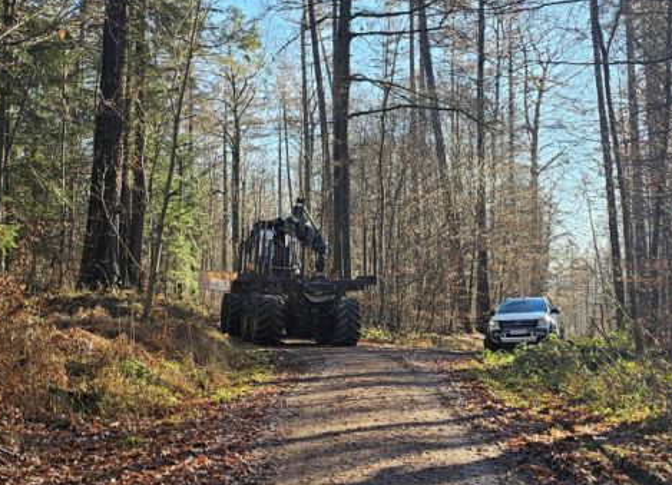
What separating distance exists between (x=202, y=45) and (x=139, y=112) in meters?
3.12

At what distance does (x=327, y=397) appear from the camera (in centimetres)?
1038

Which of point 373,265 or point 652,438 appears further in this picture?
point 373,265

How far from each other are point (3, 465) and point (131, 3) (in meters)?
11.8

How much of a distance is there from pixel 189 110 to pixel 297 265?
4.60 m

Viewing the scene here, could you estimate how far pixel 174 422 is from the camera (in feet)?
29.2

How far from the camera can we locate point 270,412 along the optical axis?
30.8ft

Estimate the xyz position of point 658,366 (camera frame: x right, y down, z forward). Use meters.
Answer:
(4.95, 1.89, 11.38)

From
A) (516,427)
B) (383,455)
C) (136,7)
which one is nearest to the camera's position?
(383,455)

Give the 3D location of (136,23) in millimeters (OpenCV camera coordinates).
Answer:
(-4353, -4816, 16006)

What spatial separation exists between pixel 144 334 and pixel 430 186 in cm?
1809

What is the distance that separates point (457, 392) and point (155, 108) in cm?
1004

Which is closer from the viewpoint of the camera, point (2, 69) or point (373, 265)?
point (2, 69)

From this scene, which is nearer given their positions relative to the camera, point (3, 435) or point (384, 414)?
point (3, 435)

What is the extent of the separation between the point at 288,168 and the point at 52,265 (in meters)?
26.5

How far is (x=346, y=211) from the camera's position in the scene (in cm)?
2203

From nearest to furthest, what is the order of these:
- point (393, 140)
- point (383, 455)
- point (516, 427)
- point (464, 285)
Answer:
point (383, 455)
point (516, 427)
point (464, 285)
point (393, 140)

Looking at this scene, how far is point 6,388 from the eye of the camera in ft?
27.6

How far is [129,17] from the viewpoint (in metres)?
16.0

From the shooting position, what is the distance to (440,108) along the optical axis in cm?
1934

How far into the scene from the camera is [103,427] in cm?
852

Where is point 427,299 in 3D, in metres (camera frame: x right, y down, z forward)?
(3.64, 2.21, 29.34)

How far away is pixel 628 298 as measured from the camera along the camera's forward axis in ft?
80.3
